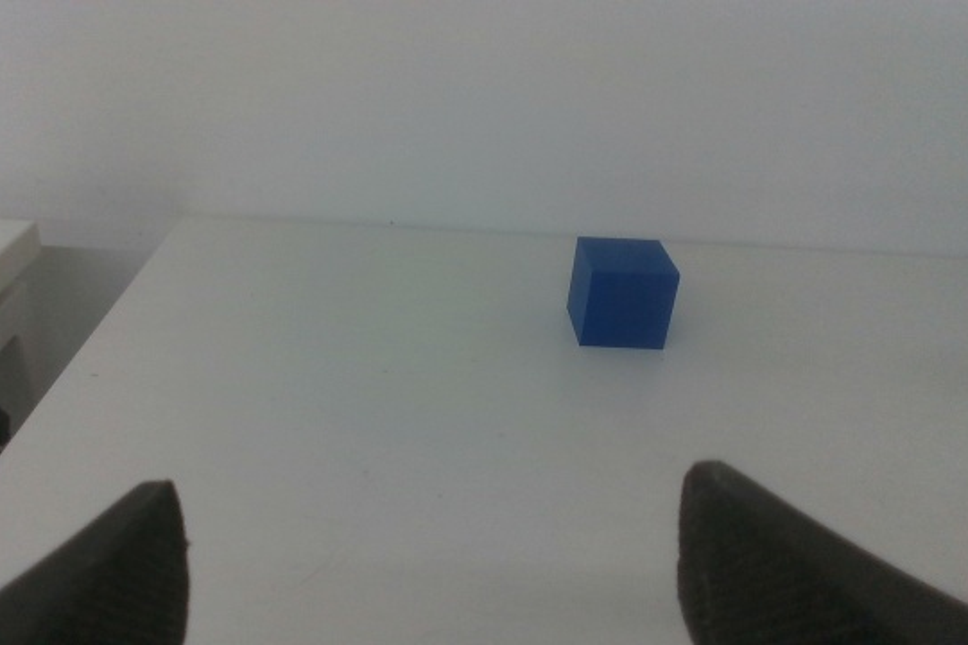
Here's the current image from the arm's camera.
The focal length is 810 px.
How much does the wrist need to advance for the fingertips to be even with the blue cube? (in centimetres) The blue cube is 34 centimeters ahead.
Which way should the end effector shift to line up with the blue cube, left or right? From what I can see, right.
